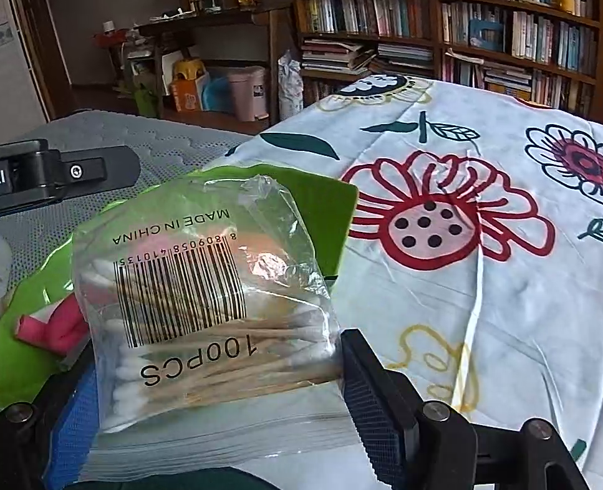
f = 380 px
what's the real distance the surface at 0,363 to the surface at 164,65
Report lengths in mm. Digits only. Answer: 2907
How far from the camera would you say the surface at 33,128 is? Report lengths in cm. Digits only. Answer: 253.3
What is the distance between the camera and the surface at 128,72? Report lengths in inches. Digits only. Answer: 110.6
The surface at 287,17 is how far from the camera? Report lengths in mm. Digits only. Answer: 1880
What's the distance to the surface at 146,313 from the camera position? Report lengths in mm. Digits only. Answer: 105
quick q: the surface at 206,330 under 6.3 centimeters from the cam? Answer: No.
